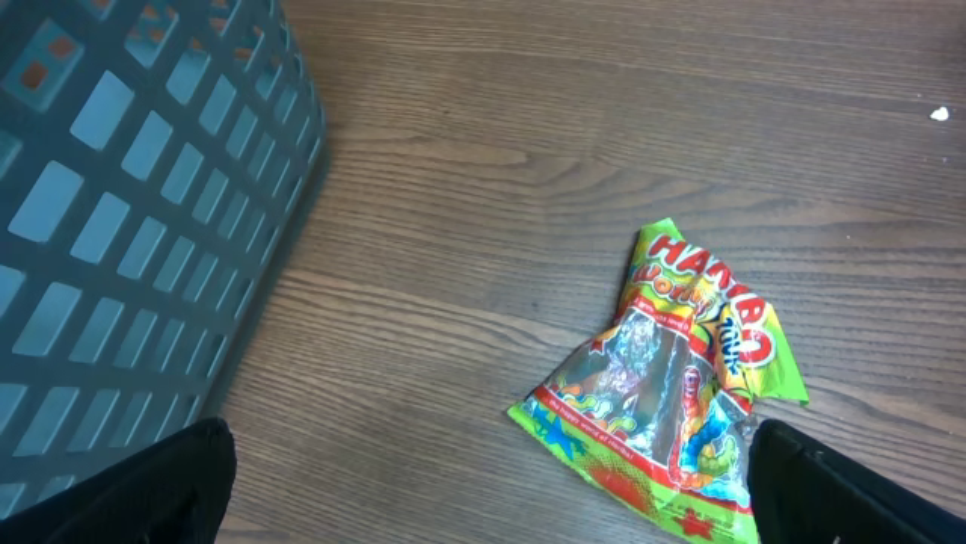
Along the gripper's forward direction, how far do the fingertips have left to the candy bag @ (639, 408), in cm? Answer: 13.5cm
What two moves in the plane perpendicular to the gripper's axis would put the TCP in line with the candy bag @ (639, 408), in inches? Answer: right by 3.3in and down by 4.3in
